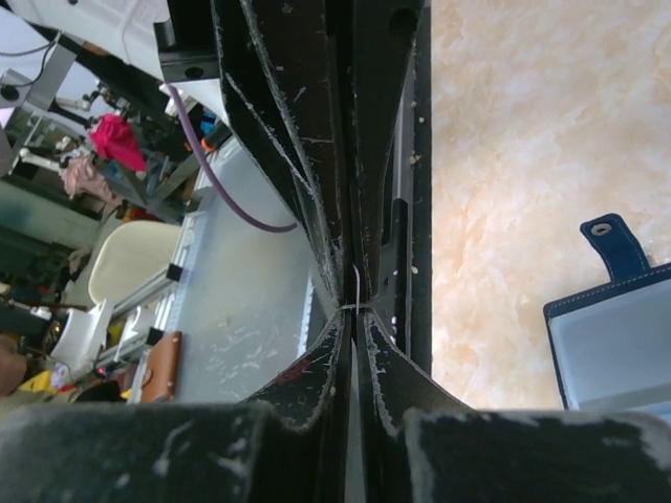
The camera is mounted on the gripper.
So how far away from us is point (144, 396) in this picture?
67.6 centimetres

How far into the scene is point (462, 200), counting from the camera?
37.6 centimetres

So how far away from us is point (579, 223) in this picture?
28.5 centimetres

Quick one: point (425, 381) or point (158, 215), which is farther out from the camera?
point (158, 215)

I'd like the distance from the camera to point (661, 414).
20.3 centimetres

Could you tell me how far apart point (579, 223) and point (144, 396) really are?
62.9 centimetres

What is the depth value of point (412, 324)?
36.6 centimetres

